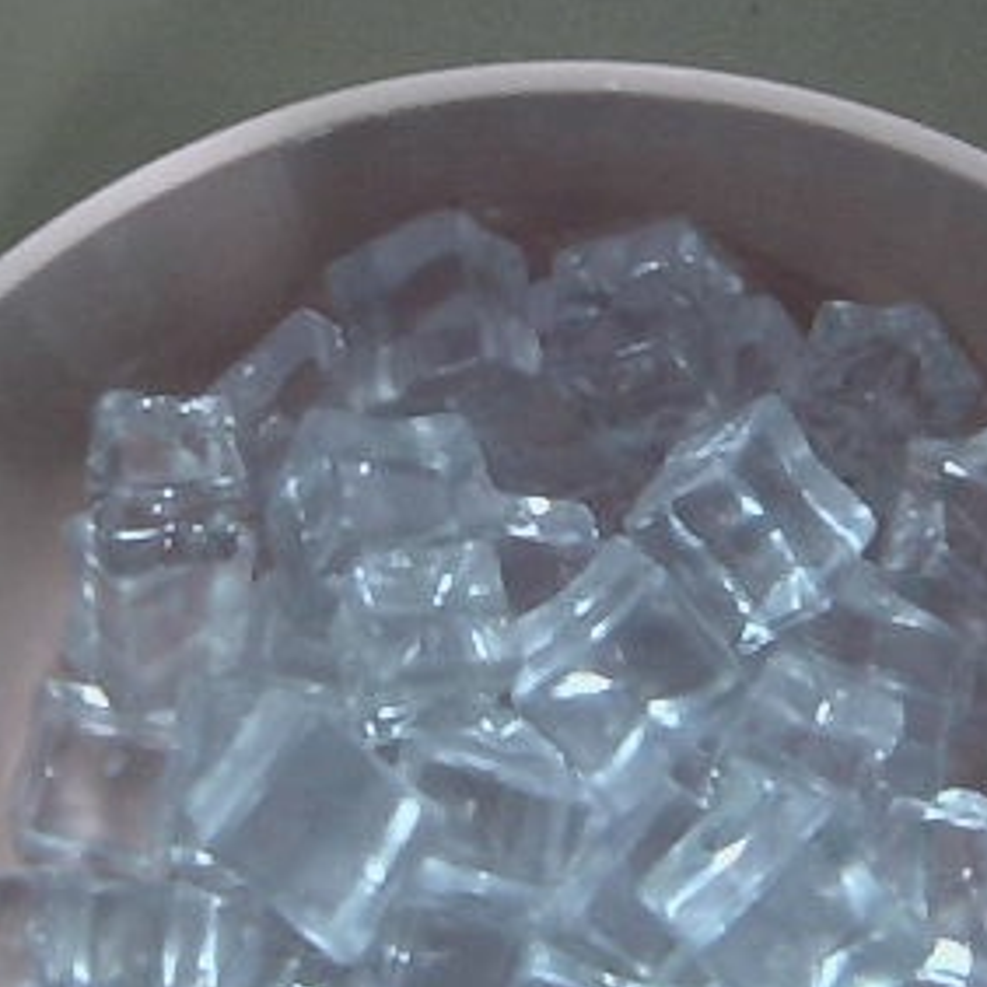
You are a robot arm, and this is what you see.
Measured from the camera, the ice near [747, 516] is 21.2 centimetres away.
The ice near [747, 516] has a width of 2.7 centimetres.
